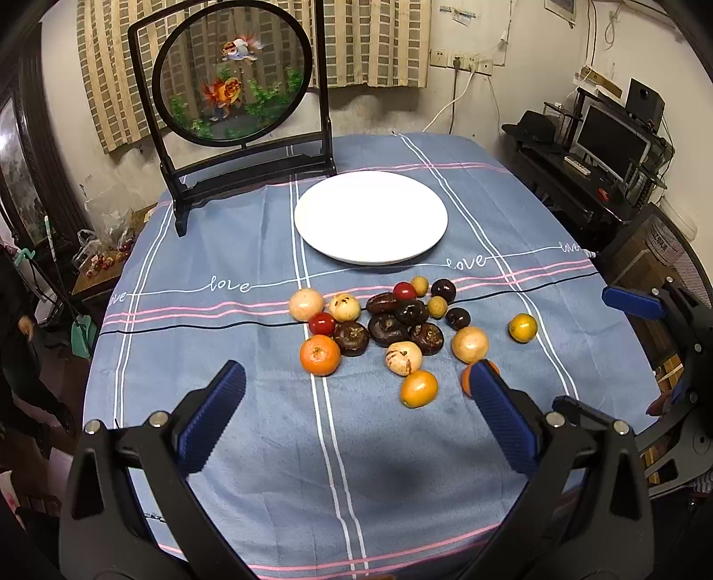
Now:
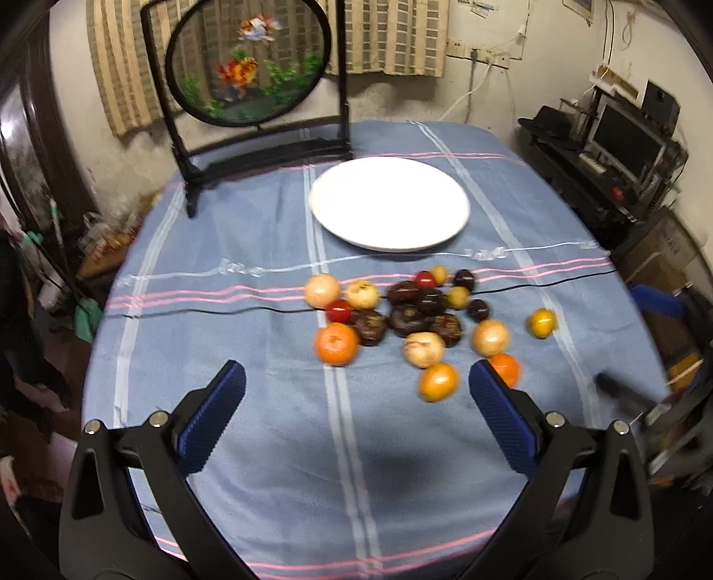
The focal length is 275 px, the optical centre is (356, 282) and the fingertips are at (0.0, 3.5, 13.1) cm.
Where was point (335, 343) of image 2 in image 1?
[318, 355]
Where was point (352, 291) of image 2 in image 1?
[334, 304]
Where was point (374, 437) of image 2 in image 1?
[360, 442]
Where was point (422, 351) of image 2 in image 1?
[402, 360]
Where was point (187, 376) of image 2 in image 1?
[180, 389]
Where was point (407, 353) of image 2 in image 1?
[389, 362]
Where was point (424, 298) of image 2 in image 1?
[404, 309]
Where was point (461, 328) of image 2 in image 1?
[442, 336]
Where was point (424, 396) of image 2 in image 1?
[405, 402]
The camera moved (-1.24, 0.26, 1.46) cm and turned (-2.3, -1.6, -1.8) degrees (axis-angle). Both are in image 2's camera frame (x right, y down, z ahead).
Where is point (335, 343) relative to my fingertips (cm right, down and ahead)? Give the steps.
In image 1: (318, 355)
Lens distortion: small
With the camera's turn undone = (318, 355) rotated by (2.3, 1.6, 1.8) degrees = (324, 342)
Disparity in x = 324 - 335 = -11 px
Pixels from centre = 324 - 356 = -32 px
Depth = (focal length * move right - pixels from centre * move ahead) / disparity = (275 * (-1.24) - (-32) * 1.46) / (-11) = (-341 - (-46.72)) / (-11) = -294.28 / (-11) = 26.8 cm
Right of the camera = (x - centre x) * depth / focal length = (335 - 356) * 26.8 / 275 = -2.0 cm
Down from the camera = (y - centre y) * depth / focal length = (343 - 282) * 26.8 / 275 = 5.9 cm
From the fingertips = (right, down, depth) - fingertips = (-2.0, 5.9, 26.8) - (0.0, 3.5, 13.1) = (-2.0, 2.4, 13.7) cm
Would the fingertips close on that exact spot? no
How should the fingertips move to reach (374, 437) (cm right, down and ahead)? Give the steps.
In image 1: (360, 442)
Lens distortion: too large to triangulate
Depth: about 24.2 cm
Right of the camera: about 1.8 cm
Down from the camera: about 15.3 cm
From the fingertips = (right, down, depth) - fingertips = (1.8, 15.3, 24.2) - (0.0, 3.5, 13.1) = (1.8, 11.8, 11.1) cm
Would the fingertips close on that exact spot? no
